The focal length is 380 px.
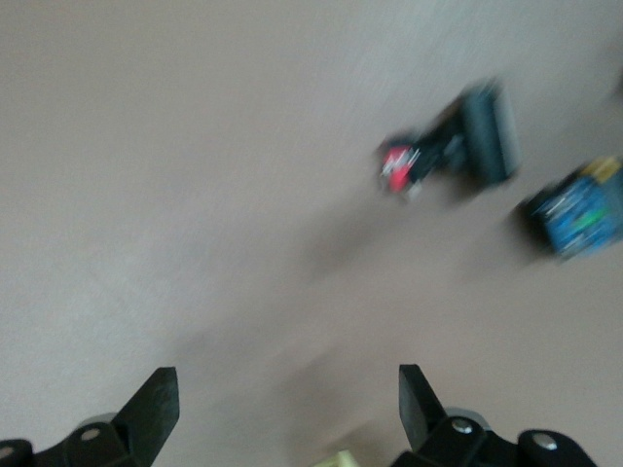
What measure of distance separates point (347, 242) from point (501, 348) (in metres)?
0.12

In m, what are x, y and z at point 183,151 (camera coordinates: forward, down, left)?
(0.225, -0.050, 0.078)

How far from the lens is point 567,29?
19.8 cm

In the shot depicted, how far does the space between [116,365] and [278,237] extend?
5.71 inches

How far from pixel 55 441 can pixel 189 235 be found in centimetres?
18.8

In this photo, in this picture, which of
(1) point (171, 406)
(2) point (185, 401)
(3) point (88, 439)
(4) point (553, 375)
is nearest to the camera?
(3) point (88, 439)

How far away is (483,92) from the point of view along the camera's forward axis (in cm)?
17.8

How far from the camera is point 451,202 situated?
218 mm

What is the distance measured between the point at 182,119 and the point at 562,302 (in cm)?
25.1

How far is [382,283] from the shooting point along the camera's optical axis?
0.756ft

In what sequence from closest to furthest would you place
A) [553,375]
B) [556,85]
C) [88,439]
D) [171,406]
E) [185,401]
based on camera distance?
[88,439] → [171,406] → [556,85] → [553,375] → [185,401]

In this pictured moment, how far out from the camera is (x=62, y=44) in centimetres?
21.8

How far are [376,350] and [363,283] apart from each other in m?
0.04

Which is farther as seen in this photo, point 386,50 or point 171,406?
point 386,50

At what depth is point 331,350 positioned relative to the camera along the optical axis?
0.791 ft

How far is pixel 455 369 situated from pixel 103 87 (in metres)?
0.28

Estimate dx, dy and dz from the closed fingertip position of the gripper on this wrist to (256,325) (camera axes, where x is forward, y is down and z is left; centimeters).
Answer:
(7.8, -0.2, 2.6)

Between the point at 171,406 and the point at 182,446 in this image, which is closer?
the point at 171,406

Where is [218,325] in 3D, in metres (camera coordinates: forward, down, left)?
(0.244, 0.059, 0.062)

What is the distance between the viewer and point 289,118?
21.6 centimetres

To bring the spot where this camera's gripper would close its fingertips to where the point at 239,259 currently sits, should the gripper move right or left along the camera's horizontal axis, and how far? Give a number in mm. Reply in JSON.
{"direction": "left", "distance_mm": 35}

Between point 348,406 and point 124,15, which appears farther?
point 348,406

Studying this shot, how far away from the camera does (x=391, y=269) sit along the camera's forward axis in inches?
8.99

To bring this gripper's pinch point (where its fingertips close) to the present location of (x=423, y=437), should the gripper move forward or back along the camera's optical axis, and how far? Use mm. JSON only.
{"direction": "back", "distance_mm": 50}

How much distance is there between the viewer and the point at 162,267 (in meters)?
0.24

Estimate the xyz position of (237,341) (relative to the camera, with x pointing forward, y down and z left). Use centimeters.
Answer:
(24.5, 7.0, 5.0)

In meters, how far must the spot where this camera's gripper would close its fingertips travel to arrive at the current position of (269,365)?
0.09
